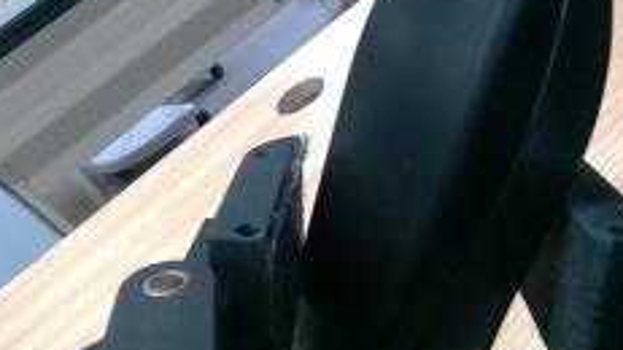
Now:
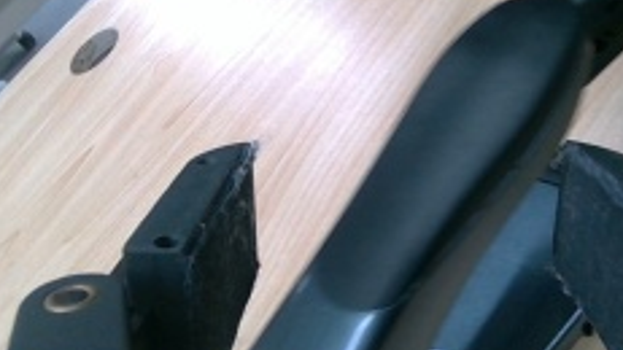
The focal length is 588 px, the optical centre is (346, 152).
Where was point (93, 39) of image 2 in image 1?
[299, 84]
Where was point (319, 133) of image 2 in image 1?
hidden
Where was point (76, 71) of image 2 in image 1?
[282, 111]
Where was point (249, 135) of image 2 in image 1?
hidden
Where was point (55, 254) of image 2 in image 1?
hidden
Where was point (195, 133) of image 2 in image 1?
hidden
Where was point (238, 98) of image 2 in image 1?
hidden
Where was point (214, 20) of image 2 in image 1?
hidden
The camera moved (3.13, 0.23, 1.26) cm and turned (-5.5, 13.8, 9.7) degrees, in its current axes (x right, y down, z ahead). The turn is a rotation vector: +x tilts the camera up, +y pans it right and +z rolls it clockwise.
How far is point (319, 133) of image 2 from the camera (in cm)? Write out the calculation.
In image 1: hidden, so can't triangulate
Depth ≈ 30.6 cm
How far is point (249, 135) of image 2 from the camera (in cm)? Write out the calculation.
In image 1: hidden, so can't triangulate
Depth ≈ 33.1 cm
